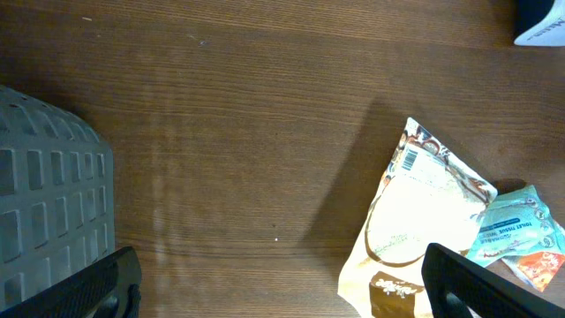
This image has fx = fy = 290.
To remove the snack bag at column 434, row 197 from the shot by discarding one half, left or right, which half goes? right
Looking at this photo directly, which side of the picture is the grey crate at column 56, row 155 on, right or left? left
